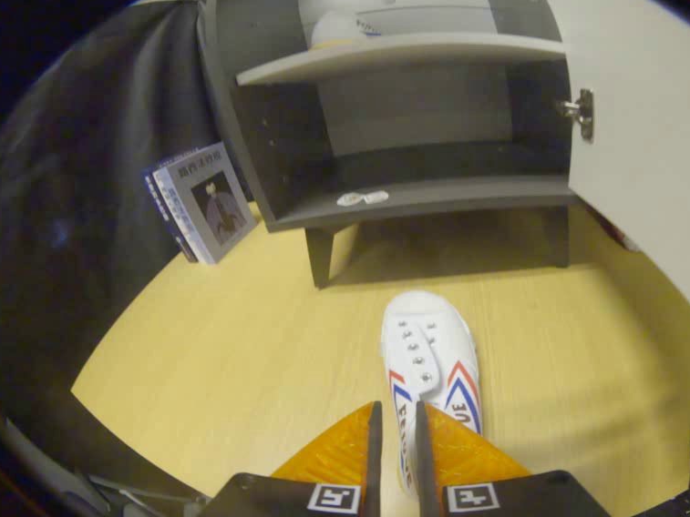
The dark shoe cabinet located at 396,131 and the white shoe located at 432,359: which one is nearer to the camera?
white shoe
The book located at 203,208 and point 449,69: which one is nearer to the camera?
point 449,69
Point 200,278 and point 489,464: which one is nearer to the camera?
point 489,464
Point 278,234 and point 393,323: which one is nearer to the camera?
point 393,323
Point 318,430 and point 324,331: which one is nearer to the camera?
point 318,430
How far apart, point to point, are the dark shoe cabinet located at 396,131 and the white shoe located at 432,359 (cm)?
47.5
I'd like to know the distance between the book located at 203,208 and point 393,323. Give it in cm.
47.5
